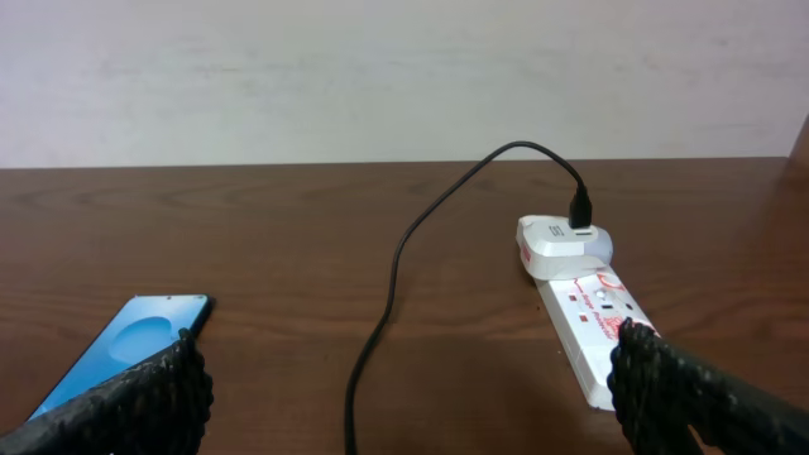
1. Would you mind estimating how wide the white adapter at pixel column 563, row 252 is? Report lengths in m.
0.071
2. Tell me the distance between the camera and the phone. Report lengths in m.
0.322
